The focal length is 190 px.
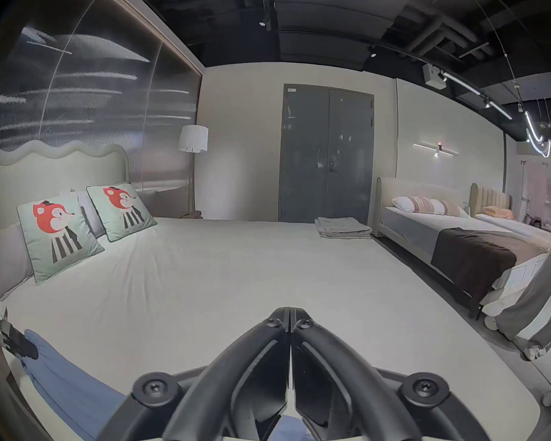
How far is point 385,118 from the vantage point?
249.9 centimetres

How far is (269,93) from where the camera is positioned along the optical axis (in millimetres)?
2577

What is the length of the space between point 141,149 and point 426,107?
4324mm

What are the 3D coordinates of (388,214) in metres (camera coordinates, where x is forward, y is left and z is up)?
(2.421, -1.599, 0.094)

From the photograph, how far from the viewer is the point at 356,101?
2492 mm

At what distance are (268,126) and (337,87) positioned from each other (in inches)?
50.04

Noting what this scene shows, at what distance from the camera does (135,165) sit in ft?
5.191

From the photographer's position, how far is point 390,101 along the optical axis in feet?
7.942

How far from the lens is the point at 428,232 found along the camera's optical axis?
1488 millimetres

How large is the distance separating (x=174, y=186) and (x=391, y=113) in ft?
11.386

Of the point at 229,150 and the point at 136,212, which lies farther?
the point at 229,150

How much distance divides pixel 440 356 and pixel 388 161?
3092 mm

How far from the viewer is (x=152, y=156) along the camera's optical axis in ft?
6.071

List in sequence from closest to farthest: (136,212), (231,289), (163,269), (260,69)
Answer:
1. (231,289)
2. (163,269)
3. (136,212)
4. (260,69)

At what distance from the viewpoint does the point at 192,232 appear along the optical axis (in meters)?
1.069

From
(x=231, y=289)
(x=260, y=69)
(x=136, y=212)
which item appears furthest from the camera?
(x=260, y=69)

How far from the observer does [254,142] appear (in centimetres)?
275.8

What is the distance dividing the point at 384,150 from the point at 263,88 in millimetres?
2154

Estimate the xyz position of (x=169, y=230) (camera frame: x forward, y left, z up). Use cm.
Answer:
(108.9, 66.0, -5.7)

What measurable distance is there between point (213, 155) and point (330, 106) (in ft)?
6.424

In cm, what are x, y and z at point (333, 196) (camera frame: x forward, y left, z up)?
(284.6, -87.6, 37.6)

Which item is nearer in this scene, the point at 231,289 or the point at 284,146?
the point at 231,289

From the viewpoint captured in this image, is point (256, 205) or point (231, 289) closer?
point (231, 289)
